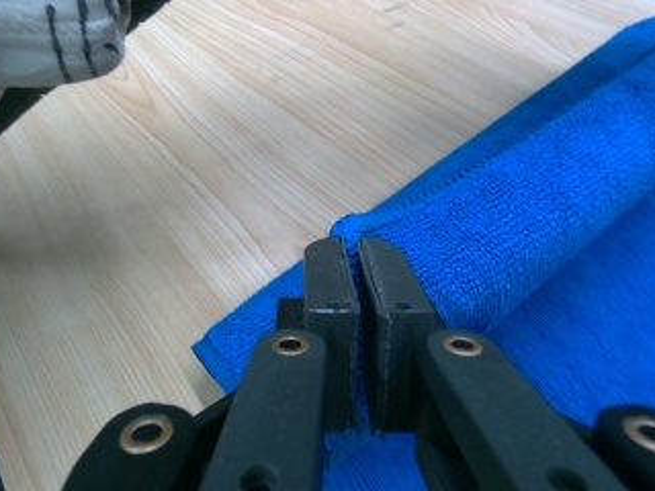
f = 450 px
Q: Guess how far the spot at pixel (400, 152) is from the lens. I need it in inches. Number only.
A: 9.0
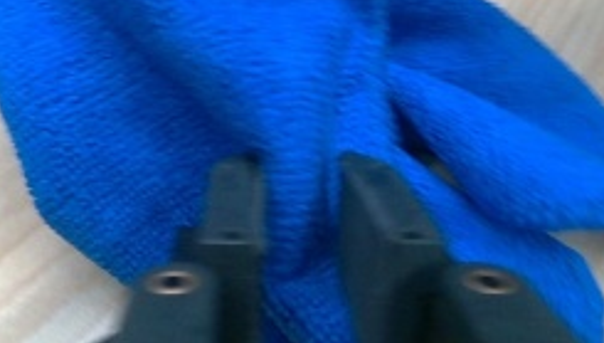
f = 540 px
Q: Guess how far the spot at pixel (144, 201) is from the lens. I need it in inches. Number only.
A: 3.8
